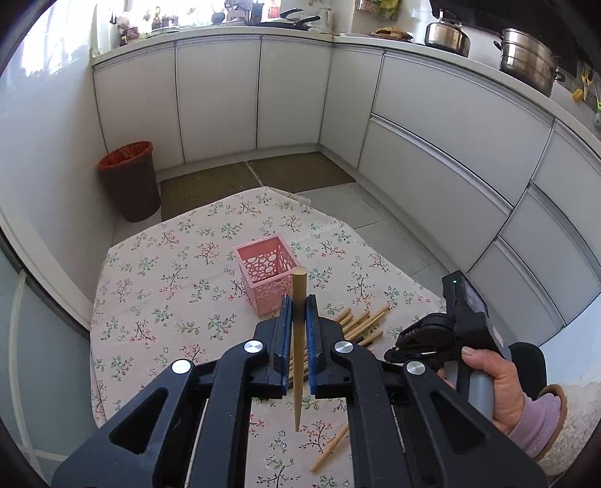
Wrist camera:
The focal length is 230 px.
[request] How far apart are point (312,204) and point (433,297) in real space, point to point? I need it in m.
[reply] 0.708
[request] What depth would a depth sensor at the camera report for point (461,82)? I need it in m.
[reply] 0.473
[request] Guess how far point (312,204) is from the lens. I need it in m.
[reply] 1.033
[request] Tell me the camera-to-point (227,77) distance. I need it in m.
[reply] 0.833
